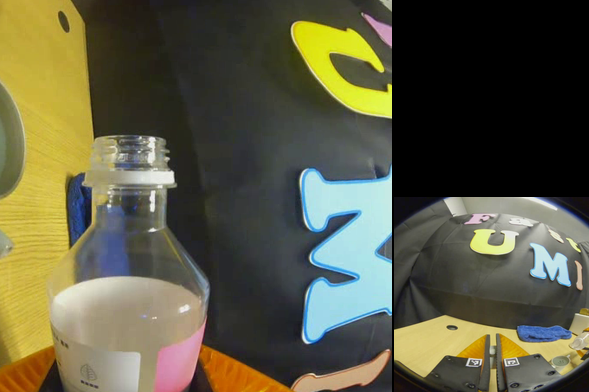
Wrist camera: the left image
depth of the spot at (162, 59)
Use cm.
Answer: ~47.9 cm
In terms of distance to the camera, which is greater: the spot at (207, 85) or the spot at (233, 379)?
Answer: the spot at (207, 85)
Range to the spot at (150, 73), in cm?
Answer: ~47.3 cm
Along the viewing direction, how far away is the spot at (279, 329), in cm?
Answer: ~44.3 cm
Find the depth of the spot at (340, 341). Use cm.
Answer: ~45.7 cm
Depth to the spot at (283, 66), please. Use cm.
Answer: ~48.7 cm
